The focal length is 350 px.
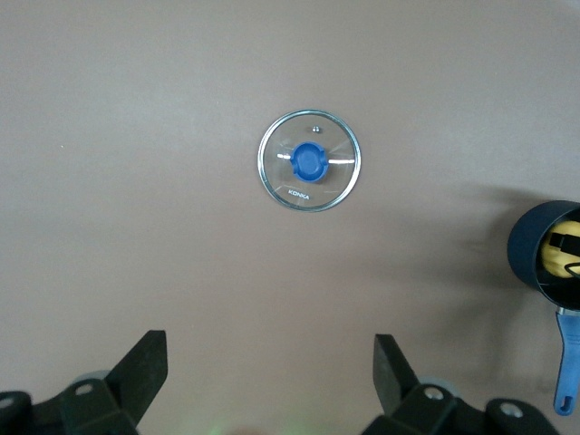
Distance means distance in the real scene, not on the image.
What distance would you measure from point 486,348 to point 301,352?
0.342 meters

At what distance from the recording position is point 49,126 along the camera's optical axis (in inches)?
23.64

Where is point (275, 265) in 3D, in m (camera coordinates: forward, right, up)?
(0.631, -0.030, -0.080)

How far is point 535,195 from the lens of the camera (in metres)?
0.596

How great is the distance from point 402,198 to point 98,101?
545 millimetres

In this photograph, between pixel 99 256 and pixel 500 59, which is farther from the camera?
pixel 99 256

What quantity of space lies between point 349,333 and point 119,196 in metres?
0.483

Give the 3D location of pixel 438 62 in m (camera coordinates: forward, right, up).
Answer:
(0.565, 0.236, 0.257)

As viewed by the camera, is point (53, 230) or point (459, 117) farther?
point (53, 230)

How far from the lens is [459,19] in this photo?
554mm

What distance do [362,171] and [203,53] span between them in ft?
1.073

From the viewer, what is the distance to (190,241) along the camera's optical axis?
0.628m

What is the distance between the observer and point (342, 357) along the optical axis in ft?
2.151

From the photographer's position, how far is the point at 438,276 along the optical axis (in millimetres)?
625

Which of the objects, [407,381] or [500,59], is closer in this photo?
[407,381]

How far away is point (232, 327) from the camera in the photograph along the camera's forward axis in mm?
652

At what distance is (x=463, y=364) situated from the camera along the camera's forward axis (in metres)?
0.651

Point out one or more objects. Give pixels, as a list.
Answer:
- blue handle [569,362]
